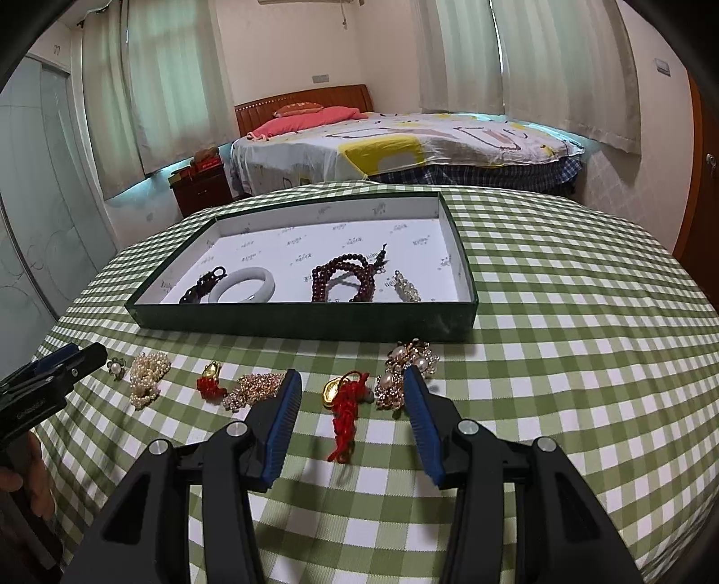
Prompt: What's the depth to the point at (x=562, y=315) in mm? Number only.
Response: 176

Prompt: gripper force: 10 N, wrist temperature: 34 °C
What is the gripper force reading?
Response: The gripper force reading is 10 N.

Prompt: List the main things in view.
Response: Gripper fingers, open box, bracelets, beaded jewelry, red tasselled ornament, checked cloth, bed, curtains, part of a hand

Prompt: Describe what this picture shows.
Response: A shallow box and several pieces of jewelry sit on a green and white checked cloth in a bedroom, with black gripper fingers in the foreground and a bed behind.

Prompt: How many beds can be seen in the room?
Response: There is one bed.

